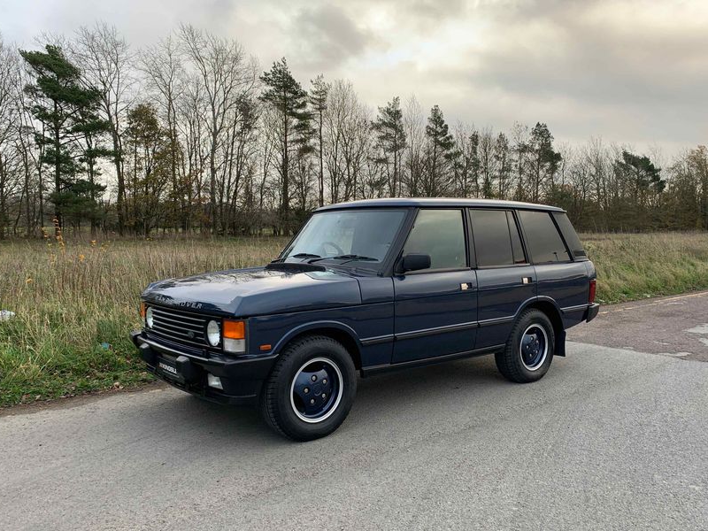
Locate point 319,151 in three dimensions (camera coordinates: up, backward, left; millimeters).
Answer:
(11022, -47774, 3380)

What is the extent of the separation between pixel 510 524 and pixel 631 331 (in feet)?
21.6

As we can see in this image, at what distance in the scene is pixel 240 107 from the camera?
1701 inches

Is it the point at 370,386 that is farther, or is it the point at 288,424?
the point at 370,386

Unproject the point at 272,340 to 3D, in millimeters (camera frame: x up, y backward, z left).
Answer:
(-538, -3557, 590)

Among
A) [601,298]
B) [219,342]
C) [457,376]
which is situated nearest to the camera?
[219,342]

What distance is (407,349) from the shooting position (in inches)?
171

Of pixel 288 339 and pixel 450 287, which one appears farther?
pixel 450 287

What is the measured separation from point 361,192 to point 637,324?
39.8m

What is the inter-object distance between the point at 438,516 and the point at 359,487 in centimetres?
55

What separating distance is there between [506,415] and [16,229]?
112ft

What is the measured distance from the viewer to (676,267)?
1539 centimetres

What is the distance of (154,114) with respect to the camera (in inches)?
1613

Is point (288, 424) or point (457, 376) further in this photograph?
point (457, 376)

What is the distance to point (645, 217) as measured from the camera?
52.8 metres

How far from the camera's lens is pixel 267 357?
3.52 m

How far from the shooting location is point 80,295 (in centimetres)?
752

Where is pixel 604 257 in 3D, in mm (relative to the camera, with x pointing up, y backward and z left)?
(255, -16517, -8439)

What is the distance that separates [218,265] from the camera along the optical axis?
32.6 ft

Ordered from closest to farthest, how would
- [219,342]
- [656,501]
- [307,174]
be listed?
[656,501] → [219,342] → [307,174]

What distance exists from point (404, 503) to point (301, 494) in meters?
0.63

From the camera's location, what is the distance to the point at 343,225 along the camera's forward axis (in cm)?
482

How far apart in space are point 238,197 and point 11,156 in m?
17.9
